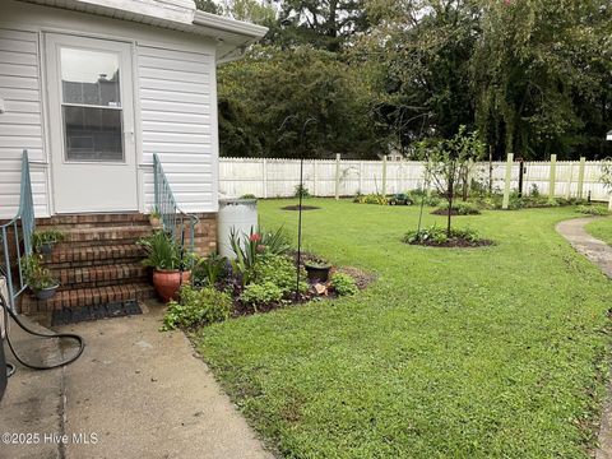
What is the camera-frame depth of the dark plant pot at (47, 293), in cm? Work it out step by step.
Edges: (35, 294), (58, 288)
True size parallel to the image plane ≈ 23.3 cm
Size in the image = √((58 - 35)² + (294 - 288)²) = 24 px
Focal length ≈ 450 px
Distance = focal length · true size / size in the image = 450 · 23.3 / 24 = 436.9 cm
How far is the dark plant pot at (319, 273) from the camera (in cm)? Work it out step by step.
Edges: (304, 268), (331, 268)
True size parallel to the image plane ≈ 31.2 cm
Size in the image = 331 - 304 = 27 px
Distance = focal length · true size / size in the image = 450 · 31.2 / 27 = 520.0 cm
